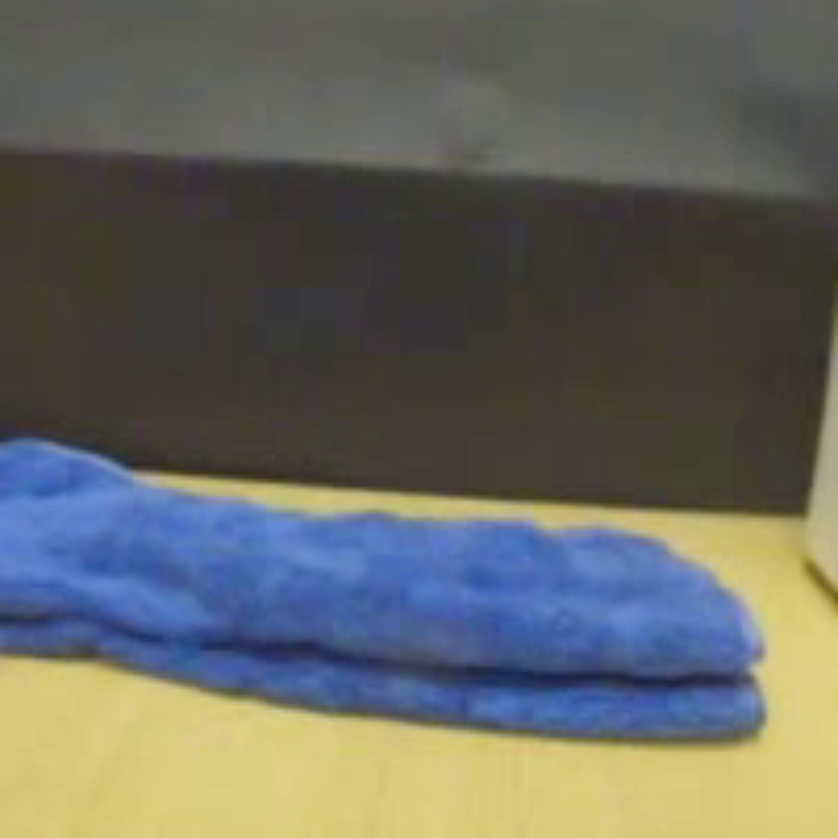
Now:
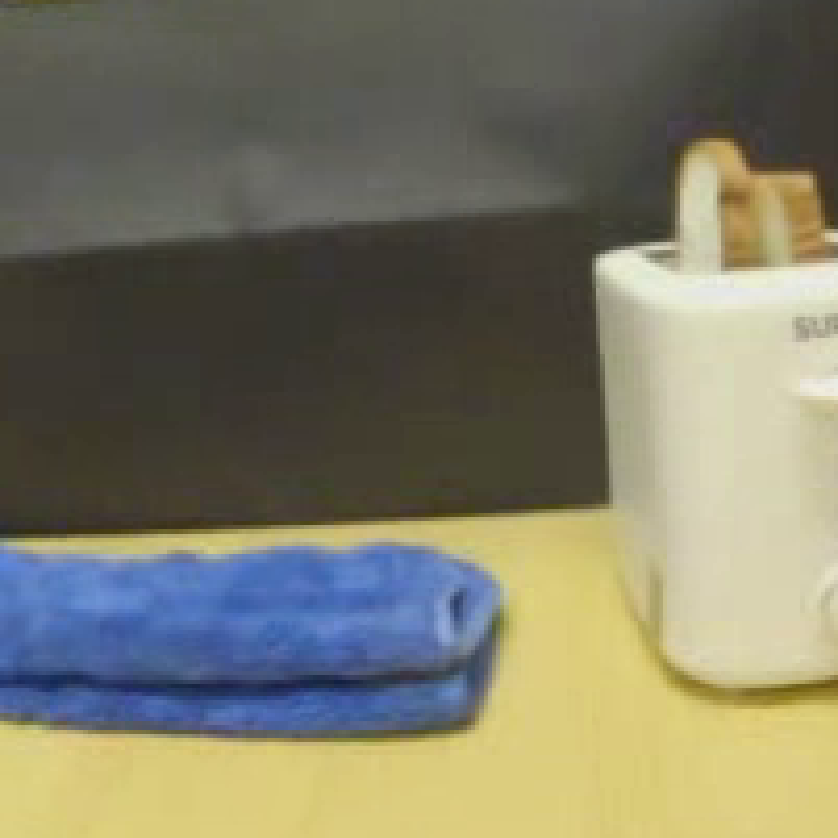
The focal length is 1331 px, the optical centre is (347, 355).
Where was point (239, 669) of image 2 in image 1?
[508, 652]
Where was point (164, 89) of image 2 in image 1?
[375, 5]
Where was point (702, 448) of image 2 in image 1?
out of view
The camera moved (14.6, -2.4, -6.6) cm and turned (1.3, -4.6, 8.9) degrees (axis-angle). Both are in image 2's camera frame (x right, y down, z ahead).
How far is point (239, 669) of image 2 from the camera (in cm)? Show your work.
Match in image 1: (508, 652)
Lens distortion: too large to triangulate
Depth by eye ≈ 49.1 cm
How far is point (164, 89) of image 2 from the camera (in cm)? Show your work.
Match in image 1: (375, 5)
Lens distortion: too large to triangulate
Depth by eye ≈ 74.8 cm
